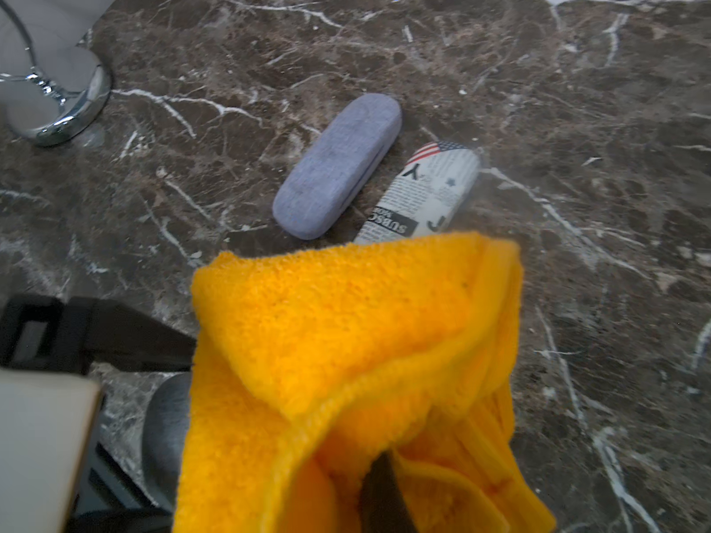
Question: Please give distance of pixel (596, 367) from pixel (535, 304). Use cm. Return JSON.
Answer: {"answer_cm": 5.8}

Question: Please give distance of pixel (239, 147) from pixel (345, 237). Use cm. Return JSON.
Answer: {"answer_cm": 16.8}

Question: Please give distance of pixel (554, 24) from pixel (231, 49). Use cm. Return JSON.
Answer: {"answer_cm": 38.6}

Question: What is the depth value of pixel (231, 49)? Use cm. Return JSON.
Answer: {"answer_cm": 38.8}

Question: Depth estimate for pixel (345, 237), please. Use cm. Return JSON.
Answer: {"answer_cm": 29.2}

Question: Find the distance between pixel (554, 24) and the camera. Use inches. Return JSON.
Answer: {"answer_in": 13.1}

